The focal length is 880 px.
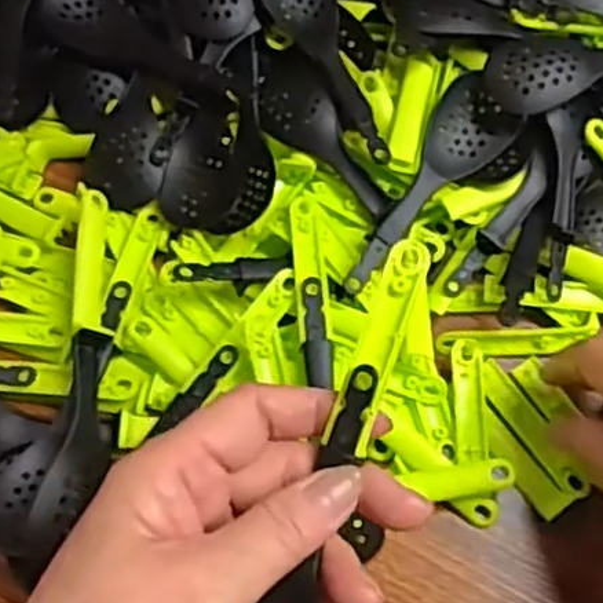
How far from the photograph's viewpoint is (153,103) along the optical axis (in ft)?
1.500

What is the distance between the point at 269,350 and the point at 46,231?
136 mm

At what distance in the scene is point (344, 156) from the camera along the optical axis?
0.439 meters

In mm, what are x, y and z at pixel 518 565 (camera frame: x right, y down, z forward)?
(96, 117, 384)

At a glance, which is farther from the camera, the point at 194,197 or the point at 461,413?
the point at 194,197

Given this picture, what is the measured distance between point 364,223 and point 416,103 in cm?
6.6

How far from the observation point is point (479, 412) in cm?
40.2

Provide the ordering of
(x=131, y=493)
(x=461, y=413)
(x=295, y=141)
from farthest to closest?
(x=295, y=141)
(x=461, y=413)
(x=131, y=493)

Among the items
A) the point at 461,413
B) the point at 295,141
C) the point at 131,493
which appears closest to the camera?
the point at 131,493

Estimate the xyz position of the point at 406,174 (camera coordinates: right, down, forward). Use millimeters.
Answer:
(51, -62, 427)

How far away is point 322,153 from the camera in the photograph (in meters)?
0.442

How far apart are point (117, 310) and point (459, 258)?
166mm

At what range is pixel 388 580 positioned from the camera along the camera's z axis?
1.262 ft

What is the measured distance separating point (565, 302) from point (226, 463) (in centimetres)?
20.3

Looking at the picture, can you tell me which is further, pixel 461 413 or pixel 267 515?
pixel 461 413

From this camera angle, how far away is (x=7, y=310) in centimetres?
43.7

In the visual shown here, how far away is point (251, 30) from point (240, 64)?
0.018 meters

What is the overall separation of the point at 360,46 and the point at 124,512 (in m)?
0.290

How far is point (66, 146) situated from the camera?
18.71 inches

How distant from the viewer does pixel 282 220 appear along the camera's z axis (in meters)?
0.432

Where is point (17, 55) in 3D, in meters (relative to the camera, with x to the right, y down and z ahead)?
(-0.145, -0.126, 0.467)

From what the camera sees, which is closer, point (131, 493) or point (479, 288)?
point (131, 493)

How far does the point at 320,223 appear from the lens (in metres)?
0.425
